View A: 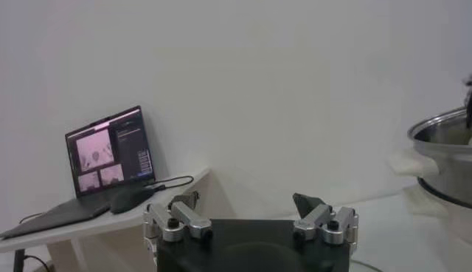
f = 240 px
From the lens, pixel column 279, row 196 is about 28.8 in away.
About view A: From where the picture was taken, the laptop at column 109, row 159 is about 35.2 in away.
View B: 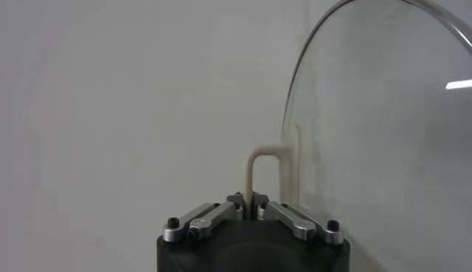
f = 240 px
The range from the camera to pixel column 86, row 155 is 24.3 in.
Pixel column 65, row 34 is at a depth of 22.9 in.
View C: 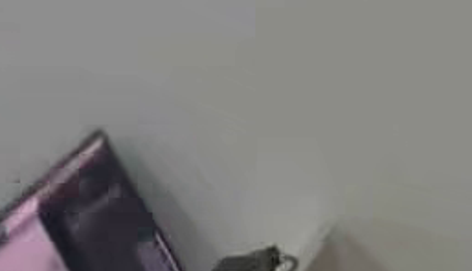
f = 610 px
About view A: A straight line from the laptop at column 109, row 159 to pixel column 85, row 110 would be 9.5 in long.
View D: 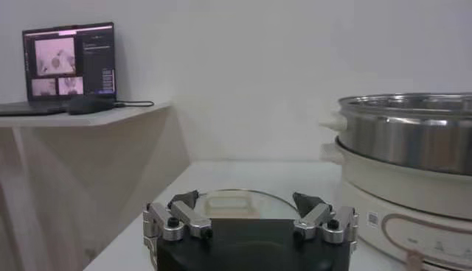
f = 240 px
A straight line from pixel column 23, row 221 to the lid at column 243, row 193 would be 37.3 in long.
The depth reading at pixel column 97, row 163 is 36.2 in.
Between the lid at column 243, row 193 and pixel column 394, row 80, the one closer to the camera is the lid at column 243, row 193.
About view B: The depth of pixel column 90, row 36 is 22.6 in.
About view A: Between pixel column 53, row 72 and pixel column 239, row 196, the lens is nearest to pixel column 239, row 196.
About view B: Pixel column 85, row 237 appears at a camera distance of 25.7 in.
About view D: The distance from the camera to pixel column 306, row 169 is 26.6 in.
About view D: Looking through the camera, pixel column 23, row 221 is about 36.6 in away.
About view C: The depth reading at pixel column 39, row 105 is 36.3 in.
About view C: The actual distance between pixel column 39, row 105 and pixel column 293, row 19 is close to 15.9 in.
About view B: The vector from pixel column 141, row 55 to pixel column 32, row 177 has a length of 17.4 in.
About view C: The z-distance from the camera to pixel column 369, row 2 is 26.4 in.
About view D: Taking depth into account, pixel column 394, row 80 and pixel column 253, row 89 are 15.5 in apart.
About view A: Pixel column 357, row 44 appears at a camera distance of 24.7 in.
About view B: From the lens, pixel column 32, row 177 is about 25.2 in away.
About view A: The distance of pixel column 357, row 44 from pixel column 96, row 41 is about 35.2 in.
